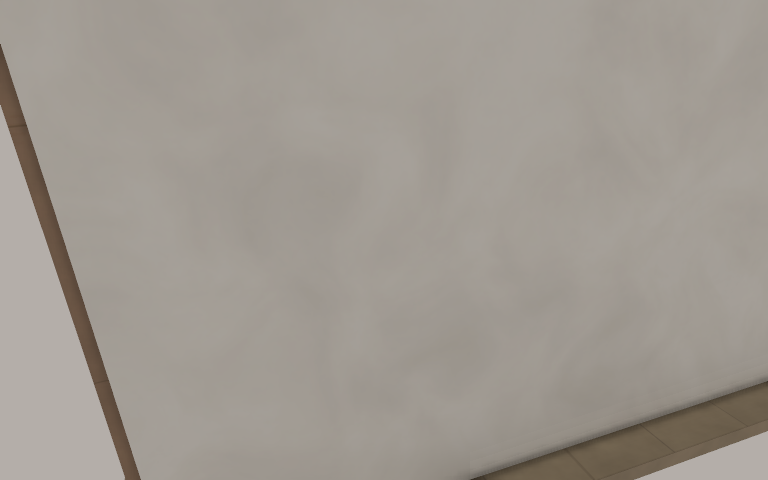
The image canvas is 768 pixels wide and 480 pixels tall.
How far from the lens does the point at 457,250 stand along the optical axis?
130.3 cm

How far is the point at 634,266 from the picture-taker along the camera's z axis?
4.915ft

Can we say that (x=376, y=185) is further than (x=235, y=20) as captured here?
Yes

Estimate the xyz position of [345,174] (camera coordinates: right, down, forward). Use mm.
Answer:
(-90, -154, 1158)

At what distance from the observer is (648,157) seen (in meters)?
1.399

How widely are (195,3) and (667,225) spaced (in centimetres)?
139.9

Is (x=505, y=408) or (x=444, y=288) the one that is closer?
(x=444, y=288)

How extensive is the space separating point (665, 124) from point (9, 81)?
5.181 ft

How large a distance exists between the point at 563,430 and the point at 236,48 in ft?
4.830

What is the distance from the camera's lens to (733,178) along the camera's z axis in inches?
59.66

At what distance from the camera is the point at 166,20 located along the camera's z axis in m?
0.968

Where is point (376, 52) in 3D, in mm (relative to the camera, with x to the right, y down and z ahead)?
(-17, -419, 1101)

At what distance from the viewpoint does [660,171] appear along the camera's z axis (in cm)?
142.6

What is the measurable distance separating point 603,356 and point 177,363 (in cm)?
125.3

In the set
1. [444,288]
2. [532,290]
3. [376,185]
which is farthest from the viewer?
[532,290]

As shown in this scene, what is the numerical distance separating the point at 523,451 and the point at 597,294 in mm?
558

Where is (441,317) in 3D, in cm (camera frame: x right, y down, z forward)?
(15.7, 21.2, 134.7)

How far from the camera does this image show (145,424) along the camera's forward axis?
3.891 ft

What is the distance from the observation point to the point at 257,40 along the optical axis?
1024 millimetres

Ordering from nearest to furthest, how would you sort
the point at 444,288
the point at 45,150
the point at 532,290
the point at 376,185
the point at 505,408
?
the point at 45,150, the point at 376,185, the point at 444,288, the point at 532,290, the point at 505,408

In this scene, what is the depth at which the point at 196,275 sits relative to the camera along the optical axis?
1.122 m
